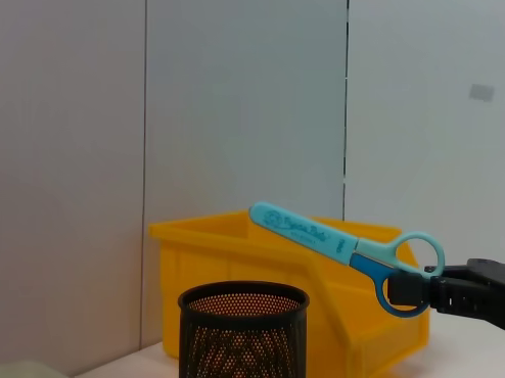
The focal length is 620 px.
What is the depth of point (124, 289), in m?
0.574
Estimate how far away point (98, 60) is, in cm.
53.9
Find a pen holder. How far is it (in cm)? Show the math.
Position in the image: (244, 333)
Edges: (179, 329), (306, 329)
Size in the image = 306 - 179 = 127 px
Actual size ~ 7.6 cm
Depth = focal length * actual size / size in the image = 620 * 7.6 / 127 = 37.1 cm
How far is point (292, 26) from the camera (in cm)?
79.9
